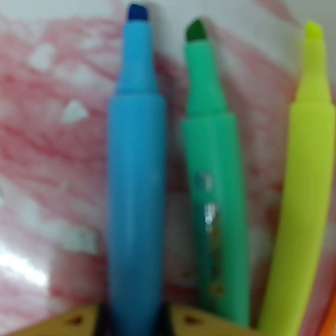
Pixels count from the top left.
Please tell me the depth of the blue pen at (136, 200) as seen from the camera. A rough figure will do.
8 cm
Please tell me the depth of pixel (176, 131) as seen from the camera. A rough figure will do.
9 cm
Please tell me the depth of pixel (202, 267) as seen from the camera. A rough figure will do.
9 cm
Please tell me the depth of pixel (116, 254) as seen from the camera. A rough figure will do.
8 cm
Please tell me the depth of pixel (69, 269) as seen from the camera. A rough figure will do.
9 cm
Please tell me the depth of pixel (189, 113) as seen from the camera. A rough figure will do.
8 cm
